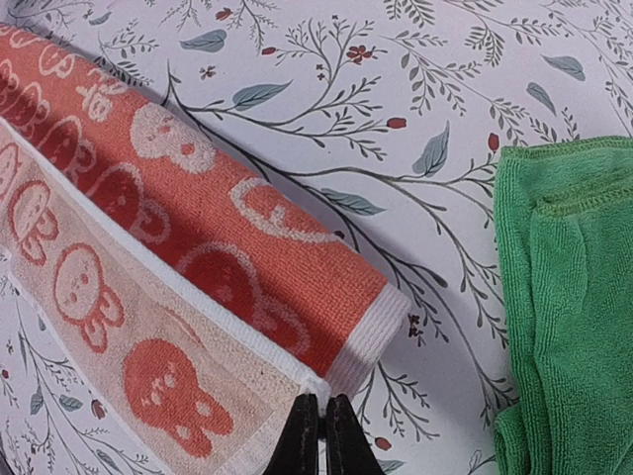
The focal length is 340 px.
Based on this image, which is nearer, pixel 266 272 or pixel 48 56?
pixel 266 272

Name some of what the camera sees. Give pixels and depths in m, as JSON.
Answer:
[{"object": "green towel", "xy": [569, 298], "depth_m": 0.115}]

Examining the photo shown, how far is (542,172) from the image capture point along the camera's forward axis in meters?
0.134

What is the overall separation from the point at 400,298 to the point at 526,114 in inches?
4.79

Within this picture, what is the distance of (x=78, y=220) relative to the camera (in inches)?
6.53

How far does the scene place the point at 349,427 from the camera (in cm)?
7.1

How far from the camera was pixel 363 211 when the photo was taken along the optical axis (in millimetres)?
151

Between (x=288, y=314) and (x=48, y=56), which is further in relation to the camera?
(x=48, y=56)

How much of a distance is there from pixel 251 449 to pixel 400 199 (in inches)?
5.37

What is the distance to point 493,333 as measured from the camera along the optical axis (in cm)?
13.5

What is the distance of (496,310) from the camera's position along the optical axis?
0.447 feet

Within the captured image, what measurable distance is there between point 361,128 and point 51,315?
8.39 inches

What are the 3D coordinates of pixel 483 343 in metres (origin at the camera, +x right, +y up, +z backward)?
(0.074, -0.049, -0.135)

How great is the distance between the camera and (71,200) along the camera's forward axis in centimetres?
16.3

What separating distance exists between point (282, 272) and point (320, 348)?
3.4cm

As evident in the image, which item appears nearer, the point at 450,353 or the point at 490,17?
the point at 450,353

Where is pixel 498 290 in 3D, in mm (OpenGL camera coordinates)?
(82, -25, -138)

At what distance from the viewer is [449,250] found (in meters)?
0.143
